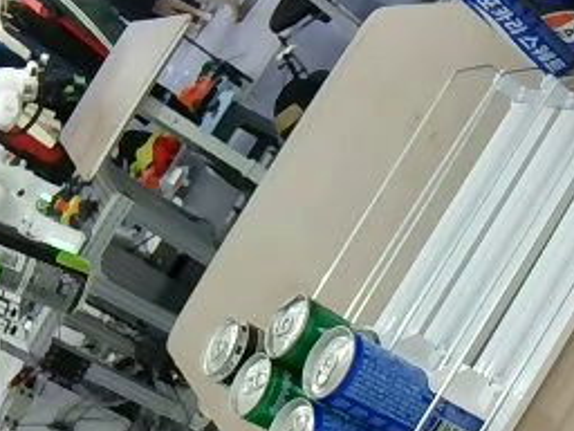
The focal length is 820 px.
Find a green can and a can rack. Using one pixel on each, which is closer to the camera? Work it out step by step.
Green can: at (265, 389), depth ≈ 58.1 cm
Can rack: at (480, 306), depth ≈ 65.7 cm
Depths: 58.1 < 65.7
Answer: green can
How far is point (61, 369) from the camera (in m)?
2.824
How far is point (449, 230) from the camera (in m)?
0.741
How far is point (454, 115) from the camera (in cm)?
84.9
